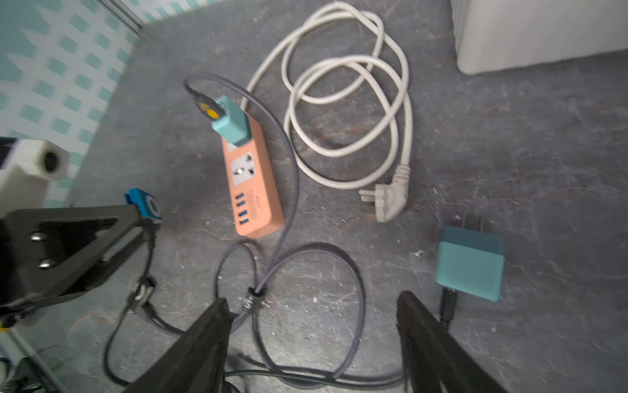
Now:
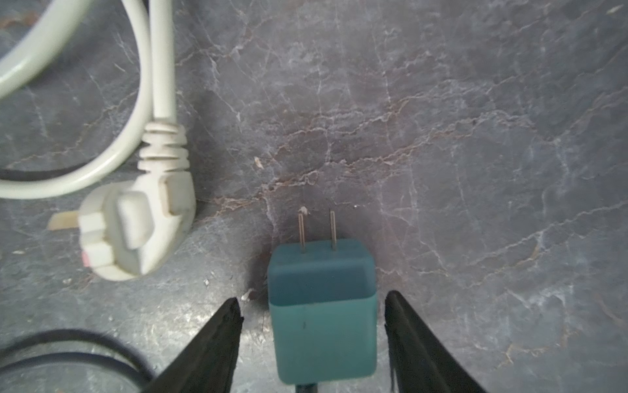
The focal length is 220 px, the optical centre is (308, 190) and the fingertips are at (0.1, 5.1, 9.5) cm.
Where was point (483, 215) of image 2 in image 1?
[595, 247]
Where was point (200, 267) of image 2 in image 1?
[396, 233]
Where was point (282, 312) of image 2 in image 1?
[448, 247]
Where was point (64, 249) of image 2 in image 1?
[339, 210]
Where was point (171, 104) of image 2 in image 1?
[408, 159]
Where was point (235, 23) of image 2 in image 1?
[432, 133]
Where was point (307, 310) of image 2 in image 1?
[463, 249]
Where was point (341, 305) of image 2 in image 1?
[481, 253]
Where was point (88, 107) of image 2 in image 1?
[364, 159]
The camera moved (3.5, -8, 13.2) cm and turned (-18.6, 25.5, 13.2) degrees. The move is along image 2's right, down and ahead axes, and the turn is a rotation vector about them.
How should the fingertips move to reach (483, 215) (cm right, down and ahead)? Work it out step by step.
Match in image 1: (595, 247)
Lens distortion: small
With the camera's turn undone = (595, 247) rotated by (18.6, -25.5, -13.2) degrees = (419, 130)
Parallax in y = 130 - 215 = -85 px
Pixels from centre = 130 - 190 = -60 px
Depth = (focal length × move down - pixels from centre × move ahead) / parallax = (220 × (-8) - (-60) × 13.2) / (-85) = (-1760 - (-792)) / (-85) = -968 / (-85) = 11.4 cm
Right of the camera = (x - centre x) × depth / focal length = (483 - 308) × 11.4 / 220 = 9.1 cm
Down from the camera = (y - centre y) × depth / focal length = (215 - 190) × 11.4 / 220 = 1.3 cm
Offset = (right, down, depth) - fingertips = (9.1, 1.3, 11.4) - (0.1, 5.1, 9.5) = (9.0, -3.8, 1.9) cm
Is that point where the fingertips would close? no
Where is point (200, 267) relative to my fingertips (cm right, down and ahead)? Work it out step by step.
Match in image 1: (396, 233)
Lens distortion: small
With the camera's turn undone = (396, 233) rotated by (18.6, -25.5, -13.2) degrees = (293, 151)
Parallax in y = 151 - 267 = -116 px
Pixels from centre = 151 - 190 = -39 px
Depth = (focal length × move down - pixels from centre × move ahead) / parallax = (220 × (-8) - (-39) × 13.2) / (-116) = (-1760 - (-514.8)) / (-116) = -1245.2 / (-116) = 10.7 cm
Right of the camera ≈ -5.3 cm
Down from the camera ≈ 3.5 cm
Offset = (right, down, depth) - fingertips = (-5.3, 3.5, 10.7) - (0.1, 5.1, 9.5) = (-5.4, -1.6, 1.2) cm
Is that point where the fingertips would close? no
